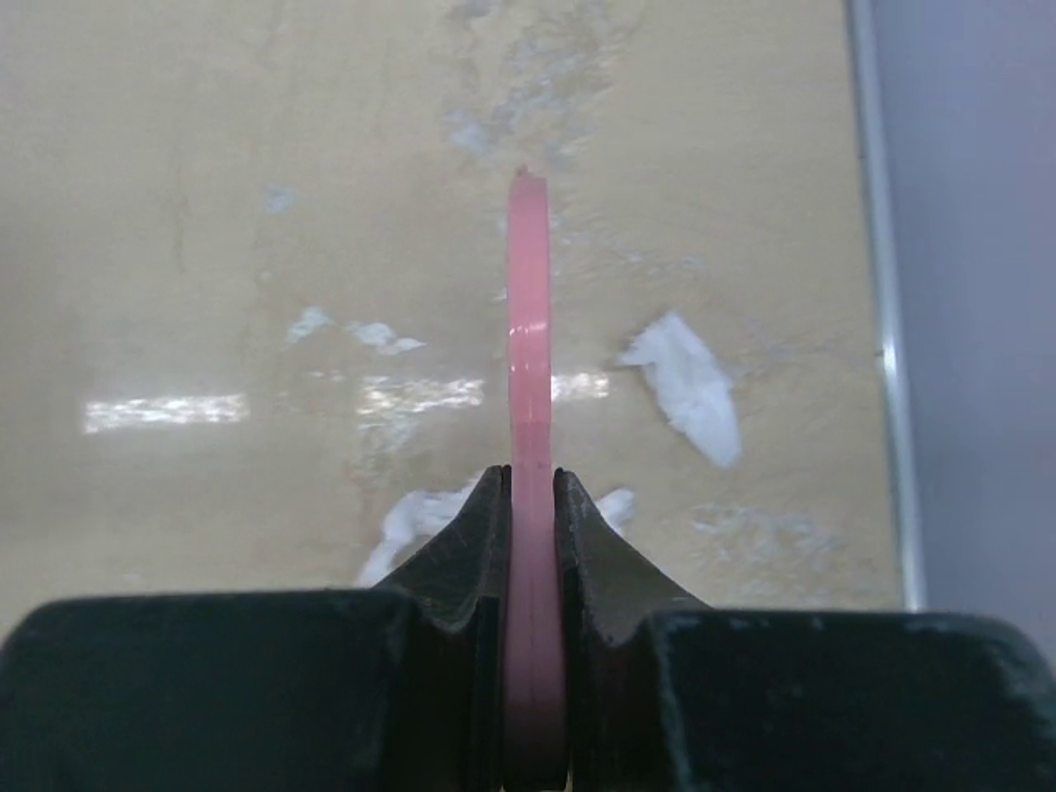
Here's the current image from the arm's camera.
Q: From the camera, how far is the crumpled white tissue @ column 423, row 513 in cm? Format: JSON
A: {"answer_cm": 35.2}
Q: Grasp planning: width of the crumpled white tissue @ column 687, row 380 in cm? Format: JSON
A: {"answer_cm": 4.0}
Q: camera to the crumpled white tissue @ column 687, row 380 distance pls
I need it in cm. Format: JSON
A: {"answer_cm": 35.8}
